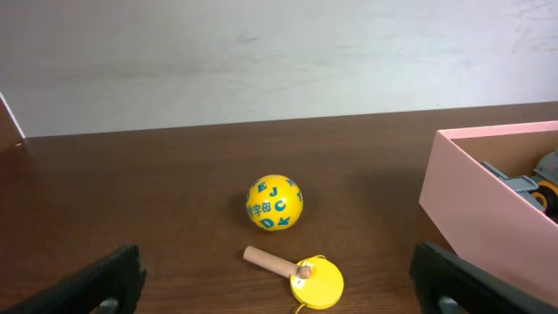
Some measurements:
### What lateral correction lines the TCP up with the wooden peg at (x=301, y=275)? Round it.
Estimate: 2 cm to the right.

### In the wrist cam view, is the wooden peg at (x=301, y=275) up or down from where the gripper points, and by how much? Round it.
Should be 14 cm down.

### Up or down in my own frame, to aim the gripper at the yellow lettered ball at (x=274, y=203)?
Move the gripper down.

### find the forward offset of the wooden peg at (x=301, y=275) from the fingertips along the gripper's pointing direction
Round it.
12 cm along the approach axis.

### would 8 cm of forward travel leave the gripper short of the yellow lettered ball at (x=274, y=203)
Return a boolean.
true

